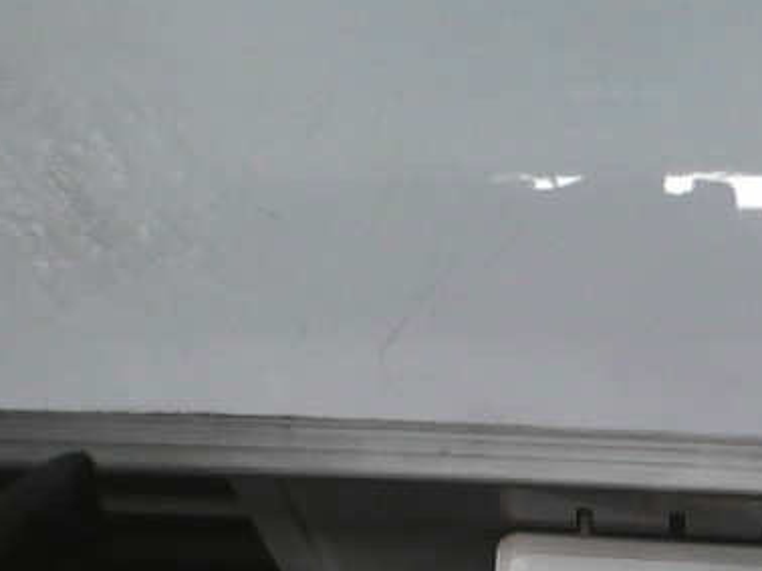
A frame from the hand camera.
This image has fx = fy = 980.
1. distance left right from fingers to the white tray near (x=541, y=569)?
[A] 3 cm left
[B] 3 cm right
B
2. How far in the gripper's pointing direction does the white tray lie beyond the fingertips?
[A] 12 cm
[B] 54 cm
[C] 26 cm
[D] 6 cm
C
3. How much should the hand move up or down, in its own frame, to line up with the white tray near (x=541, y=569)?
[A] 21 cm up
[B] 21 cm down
B
